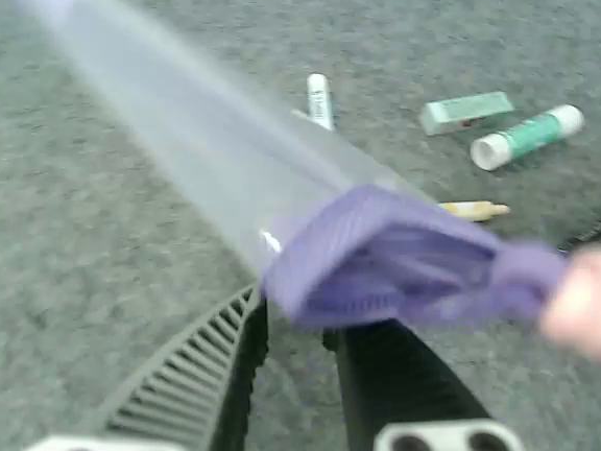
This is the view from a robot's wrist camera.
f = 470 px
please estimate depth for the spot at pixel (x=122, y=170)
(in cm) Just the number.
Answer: 26.1
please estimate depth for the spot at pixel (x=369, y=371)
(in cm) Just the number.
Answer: 9.4
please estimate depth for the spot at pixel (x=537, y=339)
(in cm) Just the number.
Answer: 24.4
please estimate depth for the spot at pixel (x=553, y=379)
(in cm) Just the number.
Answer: 23.5
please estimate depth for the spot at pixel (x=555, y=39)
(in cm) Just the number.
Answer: 37.8
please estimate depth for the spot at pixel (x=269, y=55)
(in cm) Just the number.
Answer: 32.2
